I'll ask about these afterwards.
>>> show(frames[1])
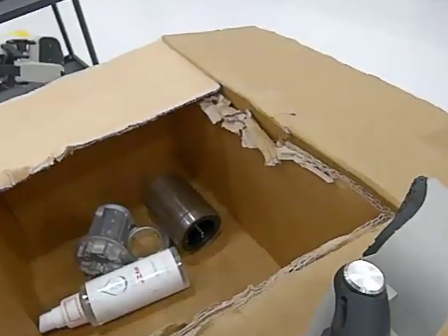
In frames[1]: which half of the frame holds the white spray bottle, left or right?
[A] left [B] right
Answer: [A]
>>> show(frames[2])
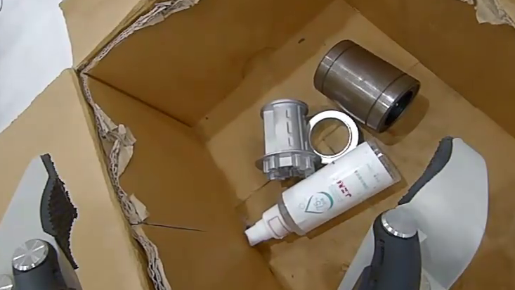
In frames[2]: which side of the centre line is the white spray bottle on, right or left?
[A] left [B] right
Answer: [B]
